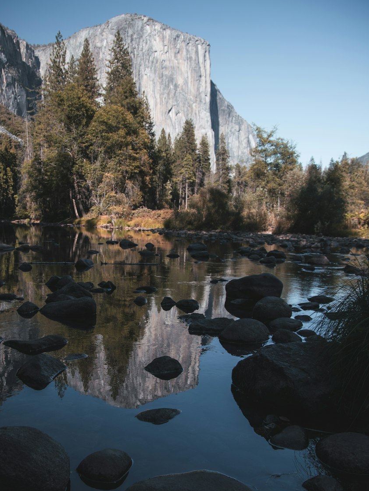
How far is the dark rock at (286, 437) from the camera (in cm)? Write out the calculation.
Edge pixels: (269, 439), (308, 444)
Physical size ≈ 37.8 cm
Size in the image = √((308 - 269)² + (444 - 439)²) = 39 px
Focal length ≈ 430 px
Distance from the camera = focal length × physical size / size in the image = 430 × 37.8 / 39 = 416.8 cm
